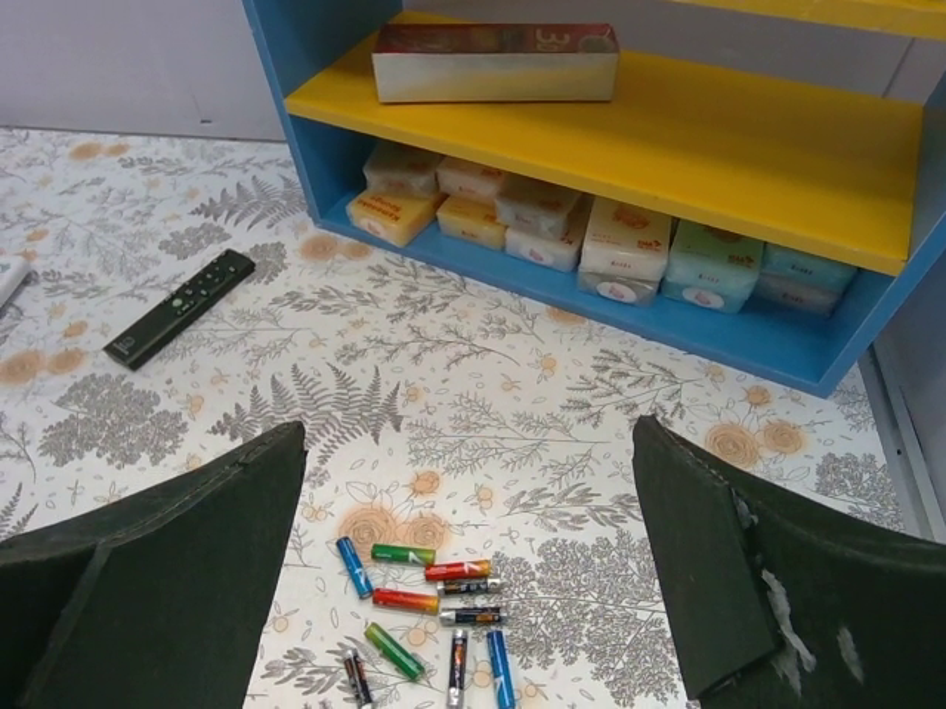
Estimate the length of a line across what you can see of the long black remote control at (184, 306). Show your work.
Actual size ≈ 15.0 cm
Opposite edges: (117, 361), (245, 257)
Size in pixels = sqrt((245 - 117)^2 + (361 - 257)^2) = 165 px
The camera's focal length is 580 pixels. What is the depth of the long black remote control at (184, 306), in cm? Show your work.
Distance = focal length * actual size / size in pixels = 580 * 15.0 / 165 = 52.7 cm
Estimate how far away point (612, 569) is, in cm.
38.8
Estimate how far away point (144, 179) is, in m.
0.685
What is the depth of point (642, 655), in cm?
35.5
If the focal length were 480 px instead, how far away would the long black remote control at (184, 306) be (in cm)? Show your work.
Distance = focal length * actual size / size in pixels = 480 * 15.0 / 165 = 43.6 cm
